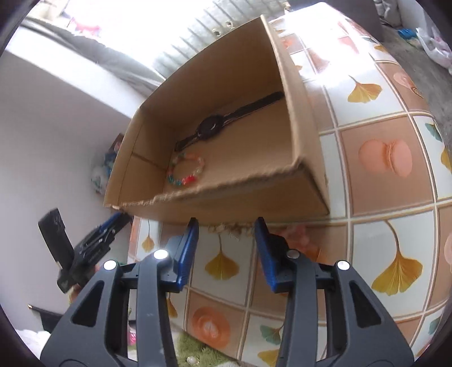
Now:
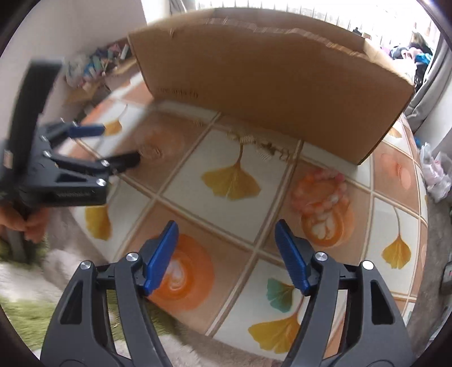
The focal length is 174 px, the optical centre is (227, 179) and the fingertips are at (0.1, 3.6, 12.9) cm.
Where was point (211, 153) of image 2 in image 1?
[204, 248]
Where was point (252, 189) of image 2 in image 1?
[234, 269]
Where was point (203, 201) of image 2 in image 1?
[211, 285]
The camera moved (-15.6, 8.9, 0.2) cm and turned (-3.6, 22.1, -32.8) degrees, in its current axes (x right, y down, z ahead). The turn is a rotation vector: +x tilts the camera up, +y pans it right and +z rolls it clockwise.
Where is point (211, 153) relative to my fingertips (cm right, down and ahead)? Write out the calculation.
Same point in image 1: (204, 248)
Lens distortion: too large to triangulate
Depth ≈ 16.8 cm
Right of the camera = (x − centre x) × depth / focal length = (211 − 227) × 16.8 / 174 = -1.5 cm
Down from the camera = (y − centre y) × depth / focal length = (153 − 179) × 16.8 / 174 = -2.5 cm
Offset = (right, down, depth) − fingertips = (-1.5, -2.5, 16.8) − (0.1, 3.6, 12.9) = (-1.6, -6.1, 3.9) cm
Between the fingers? no
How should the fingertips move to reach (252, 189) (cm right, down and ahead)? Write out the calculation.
Same point in image 1: (234, 269)
Lens distortion: too large to triangulate
Depth ≈ 14.8 cm
Right of the camera = (x − centre x) × depth / focal length = (252 − 227) × 14.8 / 174 = 2.1 cm
Down from the camera = (y − centre y) × depth / focal length = (189 − 179) × 14.8 / 174 = 0.9 cm
Offset = (right, down, depth) − fingertips = (2.1, 0.9, 14.8) − (0.1, 3.6, 12.9) = (2.0, -2.7, 1.9) cm
Between the fingers? no
